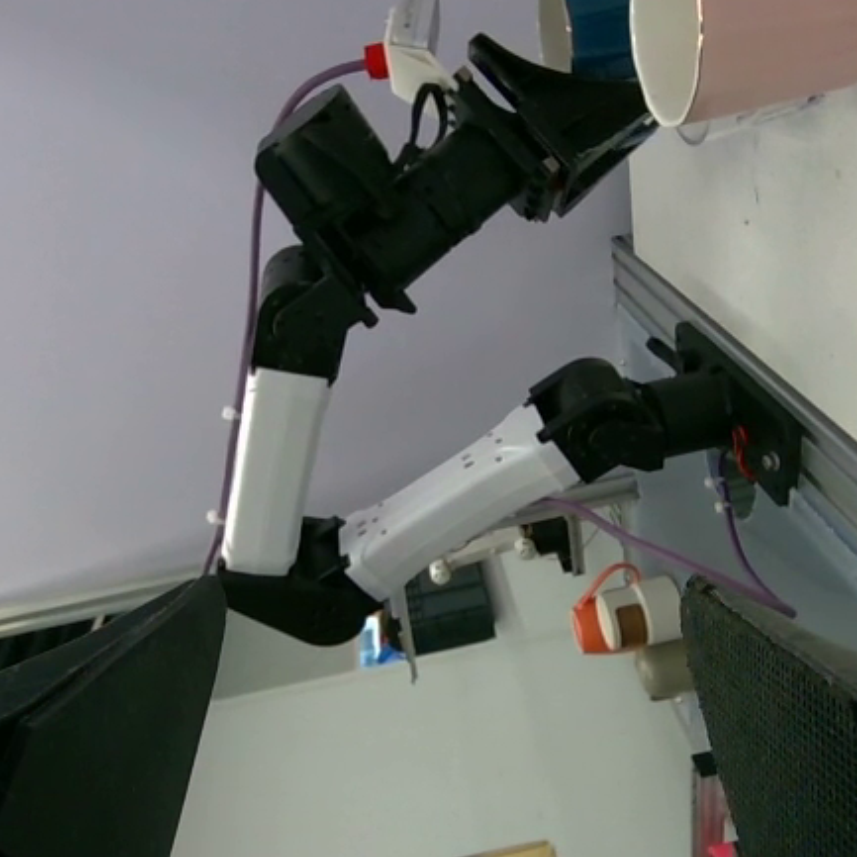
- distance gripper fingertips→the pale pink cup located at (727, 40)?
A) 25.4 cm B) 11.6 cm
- A)
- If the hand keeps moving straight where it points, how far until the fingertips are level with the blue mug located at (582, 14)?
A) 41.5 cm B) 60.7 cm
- A)
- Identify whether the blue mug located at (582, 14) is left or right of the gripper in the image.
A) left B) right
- B)
